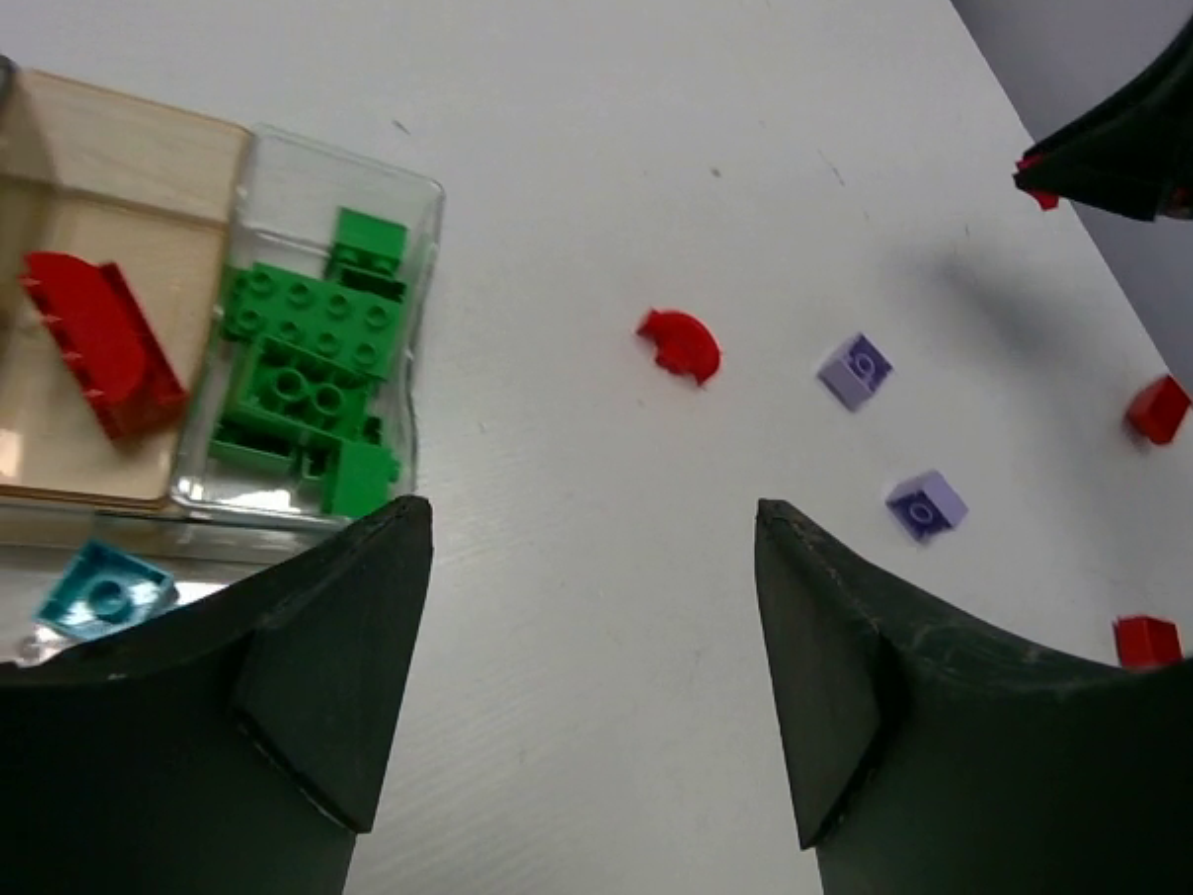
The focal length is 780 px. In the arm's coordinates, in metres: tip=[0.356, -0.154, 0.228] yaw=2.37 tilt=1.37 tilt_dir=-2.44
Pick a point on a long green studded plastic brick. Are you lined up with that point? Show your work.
Long green studded plastic brick: pixel (348, 326)
Where the gripper would land if lowered vertically: (391, 672)
Gap right in the picture ≈ -0.044 m
Gap up in the picture ≈ 0.126 m
Picture right, in the arm's axes = (cos(yaw), sin(yaw)) = (cos(2.37), sin(2.37)) = (-0.717, 0.697)
Picture up, in the arm's axes = (-sin(yaw), cos(yaw)) = (-0.697, -0.717)
Move = gap right × picture right + gap up × picture up = -0.044 × (-0.717, 0.697) + 0.126 × (-0.697, -0.717) = (-0.056, -0.121) m
Target = tip + move = (0.356, -0.154) + (-0.056, -0.121) = (0.300, -0.275) m
Distance to move = √((-0.056)² + (-0.121)²) = 0.133 m
Lined up (within 0.02 m)? 0.133 ≥ 0.02, so no
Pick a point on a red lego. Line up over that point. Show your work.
Red lego: pixel (93, 321)
Where the gripper would land if lowered vertically: (391, 672)
Gap right in the picture ≈ -0.128 m
Gap up in the picture ≈ 0.101 m
Picture right, in the arm's axes = (cos(yaw), sin(yaw)) = (cos(2.37), sin(2.37)) = (-0.717, 0.697)
Picture up, in the arm's axes = (-sin(yaw), cos(yaw)) = (-0.697, -0.717)
Move = gap right × picture right + gap up × picture up = -0.128 × (-0.717, 0.697) + 0.101 × (-0.697, -0.717) = (0.021, -0.162) m
Target = tip + move = (0.356, -0.154) + (0.021, -0.162) = (0.377, -0.316) m
Distance to move = √(0.021² + (-0.162)²) = 0.163 m
Lined up already (within 0.02 m)? 0.163 ≥ 0.02, so no
